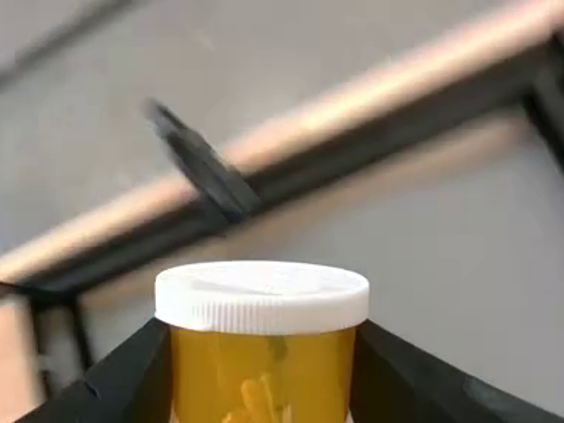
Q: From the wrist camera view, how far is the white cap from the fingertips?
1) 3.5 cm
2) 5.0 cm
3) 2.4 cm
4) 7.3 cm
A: 3) 2.4 cm
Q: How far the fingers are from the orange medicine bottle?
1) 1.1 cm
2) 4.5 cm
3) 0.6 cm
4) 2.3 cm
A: 4) 2.3 cm
